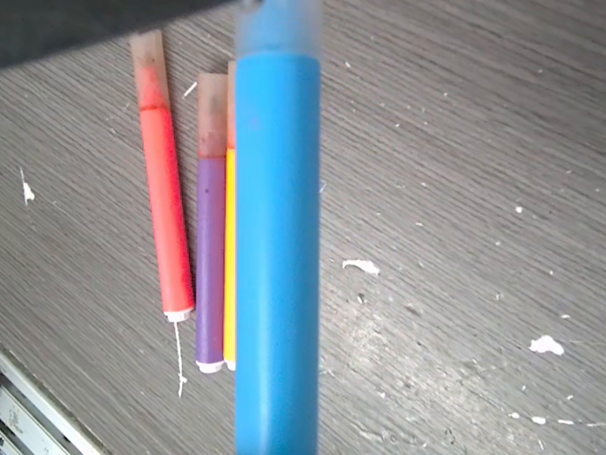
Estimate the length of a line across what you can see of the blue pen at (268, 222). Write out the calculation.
Real size ≈ 1.4 cm
Opposite edges: (234, 222), (319, 222)
Size in pixels = 319 - 234 = 85 px
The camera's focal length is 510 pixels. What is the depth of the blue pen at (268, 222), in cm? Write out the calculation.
Depth = focal length × real size / size in pixels = 510 × 1.4 / 85 = 8.4 cm
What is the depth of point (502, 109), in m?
0.188
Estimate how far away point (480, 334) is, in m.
0.201
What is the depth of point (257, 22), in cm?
8.1
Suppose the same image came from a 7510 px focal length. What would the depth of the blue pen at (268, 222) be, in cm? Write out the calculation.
Depth = focal length × real size / size in pixels = 7510 × 1.4 / 85 = 123.7 cm
